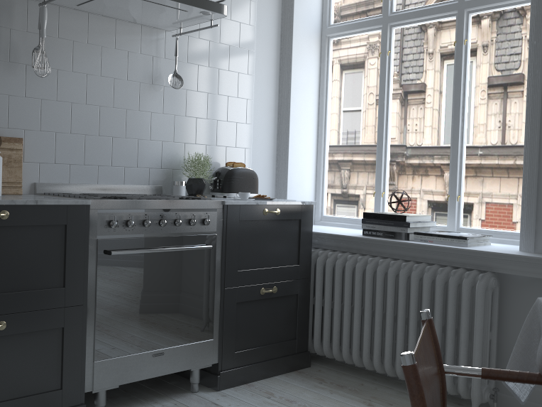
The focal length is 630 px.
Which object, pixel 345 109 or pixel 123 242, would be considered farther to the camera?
pixel 345 109

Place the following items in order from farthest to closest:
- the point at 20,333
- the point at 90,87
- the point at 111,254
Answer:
the point at 90,87, the point at 111,254, the point at 20,333

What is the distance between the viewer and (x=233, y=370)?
3.49 meters

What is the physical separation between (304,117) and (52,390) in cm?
257

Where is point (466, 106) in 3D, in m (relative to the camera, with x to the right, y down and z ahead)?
(1.19, -0.59, 3.81)

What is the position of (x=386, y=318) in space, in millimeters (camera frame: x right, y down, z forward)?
(648, 645, 3524)

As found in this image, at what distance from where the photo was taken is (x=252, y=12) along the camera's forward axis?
4.28 metres

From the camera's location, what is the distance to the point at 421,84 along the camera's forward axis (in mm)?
4056

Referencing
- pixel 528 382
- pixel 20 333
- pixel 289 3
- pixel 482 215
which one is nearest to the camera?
pixel 528 382

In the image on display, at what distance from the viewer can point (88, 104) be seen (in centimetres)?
350

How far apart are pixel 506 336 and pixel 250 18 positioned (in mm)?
2584

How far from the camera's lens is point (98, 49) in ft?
11.6

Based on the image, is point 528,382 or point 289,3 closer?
point 528,382

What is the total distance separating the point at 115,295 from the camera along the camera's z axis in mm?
2985

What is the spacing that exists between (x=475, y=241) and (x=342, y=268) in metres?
0.81

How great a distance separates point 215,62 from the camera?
408 centimetres

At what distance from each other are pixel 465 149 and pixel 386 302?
106cm

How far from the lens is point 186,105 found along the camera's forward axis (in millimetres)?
3949

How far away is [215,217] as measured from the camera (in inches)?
133

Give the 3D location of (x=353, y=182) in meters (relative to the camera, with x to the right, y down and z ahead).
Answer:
(0.59, -0.15, 4.46)

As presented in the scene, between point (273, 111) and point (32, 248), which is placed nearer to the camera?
point (32, 248)

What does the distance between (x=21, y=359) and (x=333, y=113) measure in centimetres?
277

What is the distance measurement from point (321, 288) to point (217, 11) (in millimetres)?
1755
